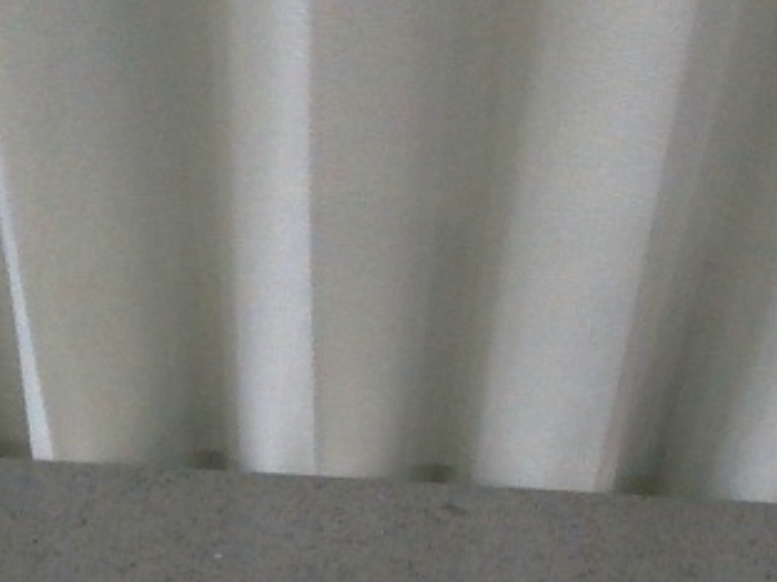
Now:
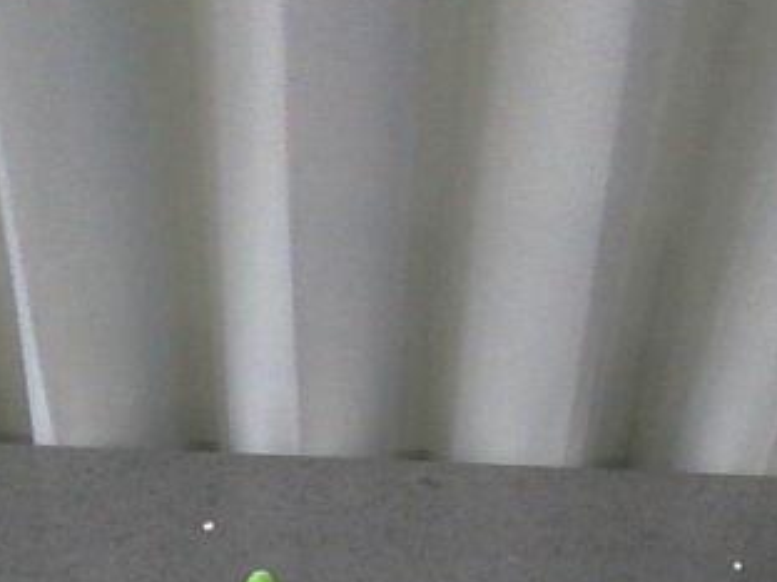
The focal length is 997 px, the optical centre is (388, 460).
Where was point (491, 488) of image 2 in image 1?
[519, 515]
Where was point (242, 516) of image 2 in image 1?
[254, 544]
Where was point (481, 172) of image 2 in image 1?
[518, 180]
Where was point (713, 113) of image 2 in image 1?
[769, 119]
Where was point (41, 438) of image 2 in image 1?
[39, 452]
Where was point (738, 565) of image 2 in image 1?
out of view
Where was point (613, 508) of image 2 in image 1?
[648, 540]
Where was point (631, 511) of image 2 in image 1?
[667, 543]
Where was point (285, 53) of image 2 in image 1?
[310, 50]
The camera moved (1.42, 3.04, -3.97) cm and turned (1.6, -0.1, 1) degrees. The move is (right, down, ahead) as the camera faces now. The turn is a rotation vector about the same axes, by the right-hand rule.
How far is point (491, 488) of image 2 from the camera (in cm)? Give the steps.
Match in image 1: (519, 515)
Lens distortion: small
With the camera's turn undone = (519, 515) rotated by (-1.6, 0.1, -1) degrees = (522, 541)
Shift in y = 541 - 488 = 53 px
Pixels from centre = 541 - 460 = 81 px
Depth = (focal length * move down - pixels from centre * move ahead) / shift = (997 * 3.04 - 81 * (-3.97)) / 53 = (3030.88 - (-321.57)) / 53 = 3352.45 / 53 = 63.3 cm
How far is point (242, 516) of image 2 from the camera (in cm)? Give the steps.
Match in image 1: (254, 544)
Lens distortion: small
With the camera's turn undone = (254, 544) rotated by (-1.6, 0.1, -1) degrees = (257, 574)
Shift in y = 574 - 516 = 58 px
Pixels from centre = 574 - 460 = 114 px
Depth = (focal length * move down - pixels from centre * move ahead) / shift = (997 * 3.04 - 114 * (-3.97)) / 58 = (3030.88 - (-452.58)) / 58 = 3483.46 / 58 = 60.1 cm
